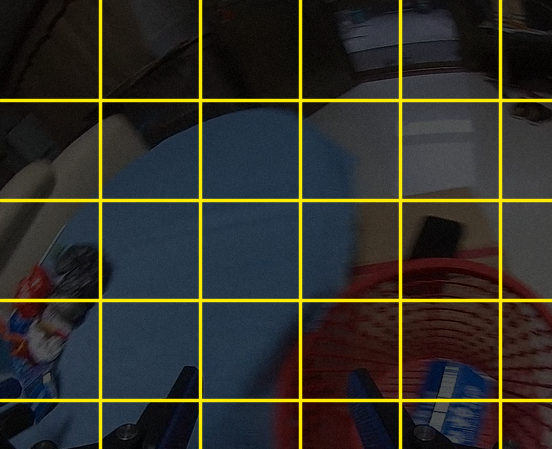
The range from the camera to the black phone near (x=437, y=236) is 40cm.
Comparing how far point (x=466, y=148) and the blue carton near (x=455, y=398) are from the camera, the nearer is the blue carton near (x=455, y=398).
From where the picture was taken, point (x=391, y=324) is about 28cm away.
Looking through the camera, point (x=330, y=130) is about 181cm away.
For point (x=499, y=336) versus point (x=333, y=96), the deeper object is point (x=333, y=96).
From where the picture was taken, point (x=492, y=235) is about 37cm away.
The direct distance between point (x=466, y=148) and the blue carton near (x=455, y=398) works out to 133cm.
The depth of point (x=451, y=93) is 164cm.
